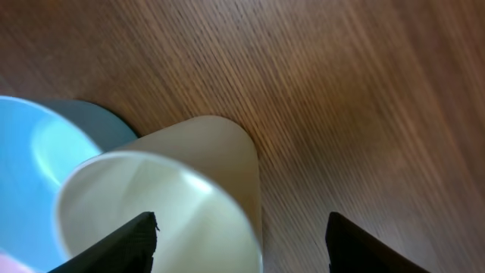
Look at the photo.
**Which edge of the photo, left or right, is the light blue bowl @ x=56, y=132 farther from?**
Right

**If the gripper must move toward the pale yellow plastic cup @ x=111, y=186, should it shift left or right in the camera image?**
Left

